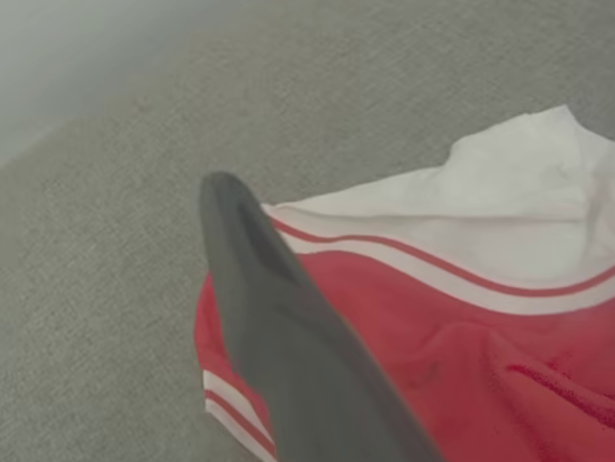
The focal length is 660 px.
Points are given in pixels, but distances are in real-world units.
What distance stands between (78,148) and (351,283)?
0.181m

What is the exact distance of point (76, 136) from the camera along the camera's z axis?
364 millimetres

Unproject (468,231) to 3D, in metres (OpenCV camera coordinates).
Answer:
(0.061, -0.001, 0.291)

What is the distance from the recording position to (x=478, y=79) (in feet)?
1.128

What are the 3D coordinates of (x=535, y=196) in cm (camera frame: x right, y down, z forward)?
(8.7, -1.5, 29.6)

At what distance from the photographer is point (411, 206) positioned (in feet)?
0.968

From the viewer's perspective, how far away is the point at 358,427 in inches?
2.77

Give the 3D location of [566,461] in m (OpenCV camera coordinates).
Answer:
(0.066, 0.060, 0.209)

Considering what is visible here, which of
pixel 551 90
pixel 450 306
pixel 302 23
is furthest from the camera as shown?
pixel 302 23

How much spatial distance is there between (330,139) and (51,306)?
0.158 m

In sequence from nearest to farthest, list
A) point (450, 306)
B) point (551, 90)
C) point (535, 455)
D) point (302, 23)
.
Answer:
point (535, 455) → point (450, 306) → point (551, 90) → point (302, 23)

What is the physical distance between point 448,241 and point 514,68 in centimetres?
10.9

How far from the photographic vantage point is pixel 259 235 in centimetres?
9.2

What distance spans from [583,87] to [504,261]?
0.340 feet

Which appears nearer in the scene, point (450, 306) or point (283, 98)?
point (450, 306)

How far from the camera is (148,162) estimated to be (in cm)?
34.4

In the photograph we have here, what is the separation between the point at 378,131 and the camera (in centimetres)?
33.3

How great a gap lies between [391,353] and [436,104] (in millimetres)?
138

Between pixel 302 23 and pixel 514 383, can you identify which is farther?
pixel 302 23

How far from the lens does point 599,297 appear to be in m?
0.260

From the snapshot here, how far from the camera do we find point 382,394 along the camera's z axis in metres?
0.074

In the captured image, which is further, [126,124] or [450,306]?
[126,124]

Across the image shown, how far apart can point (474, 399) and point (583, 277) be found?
0.071 metres
